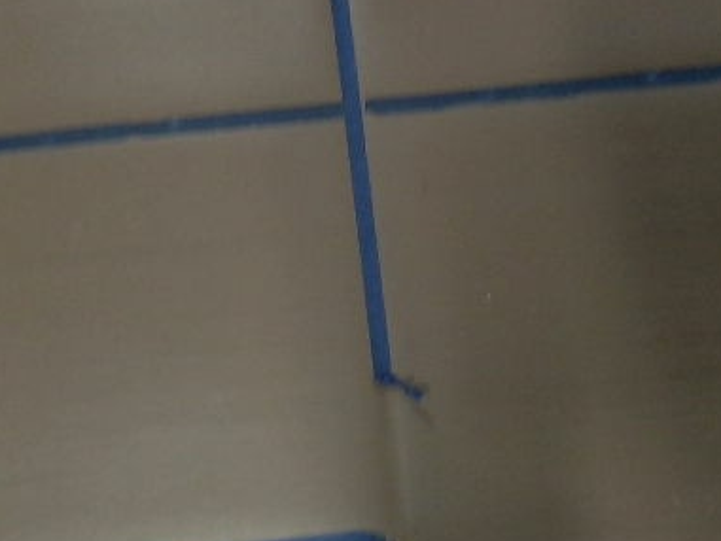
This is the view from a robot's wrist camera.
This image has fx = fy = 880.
The range from the camera to the point at <468, 209> is 486 millimeters.
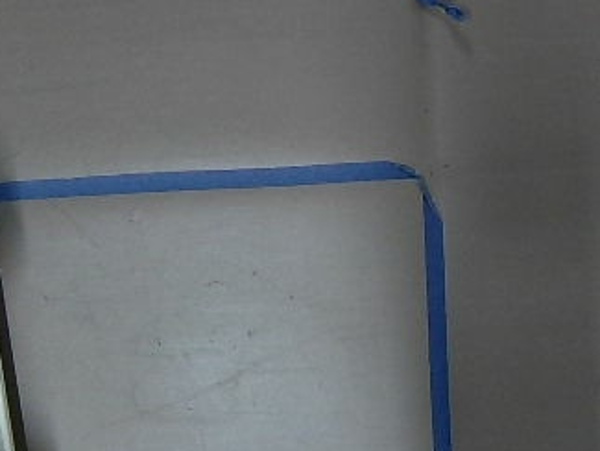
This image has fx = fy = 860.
The range from the camera to the point at <336, 326> is 462 millimeters.
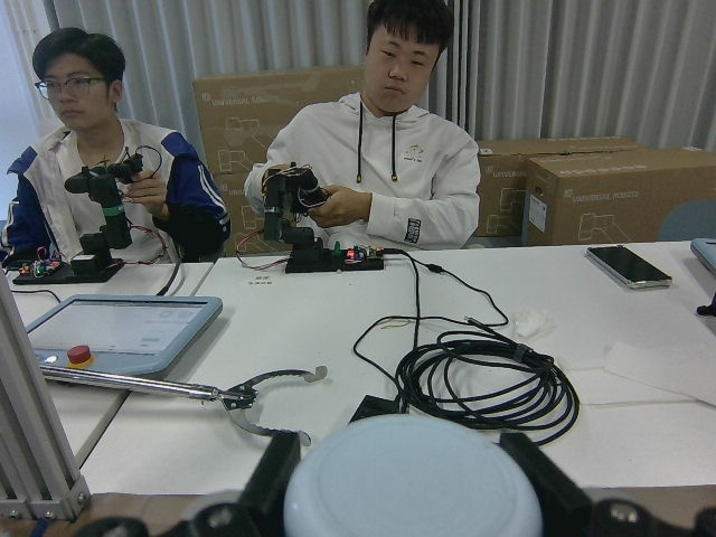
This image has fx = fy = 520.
The range from the camera to the point at <548, 133> is 3156 millimeters.
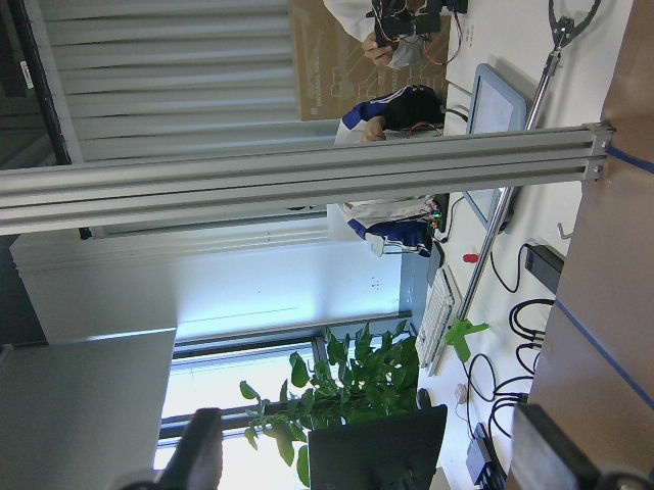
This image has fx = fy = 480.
The range from the camera to the point at <605, 103> is 551 millimeters.
